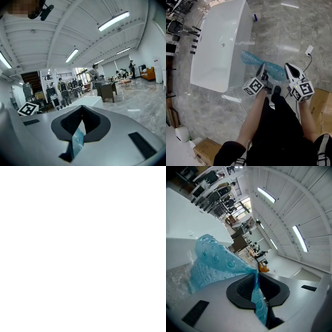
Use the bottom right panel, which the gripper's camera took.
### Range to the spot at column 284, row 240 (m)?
about 2.83 m

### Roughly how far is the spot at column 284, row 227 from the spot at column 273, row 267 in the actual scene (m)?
about 3.27 m

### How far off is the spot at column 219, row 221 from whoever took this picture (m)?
about 1.08 m

